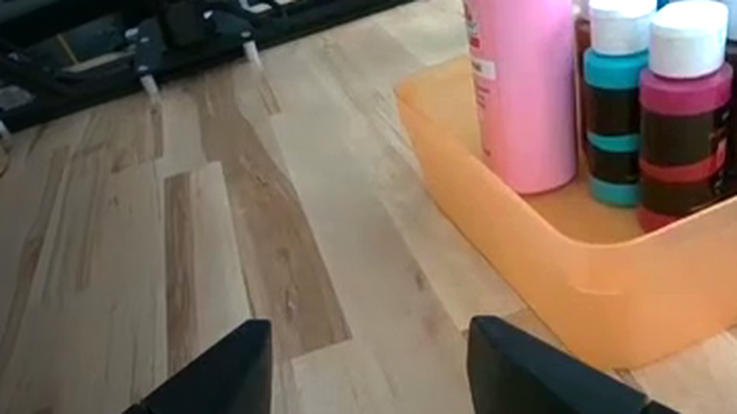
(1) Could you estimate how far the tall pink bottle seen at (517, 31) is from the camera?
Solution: 12.4 in
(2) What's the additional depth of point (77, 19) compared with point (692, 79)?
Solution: 26.1 in
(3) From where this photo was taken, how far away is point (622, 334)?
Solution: 9.6 in
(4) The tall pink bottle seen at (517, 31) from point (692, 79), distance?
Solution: 3.1 in
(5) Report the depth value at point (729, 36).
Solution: 11.2 in
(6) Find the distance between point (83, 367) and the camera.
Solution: 12.7 in
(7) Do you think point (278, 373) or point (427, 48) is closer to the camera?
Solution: point (278, 373)
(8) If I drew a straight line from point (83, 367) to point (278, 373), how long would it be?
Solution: 4.3 in
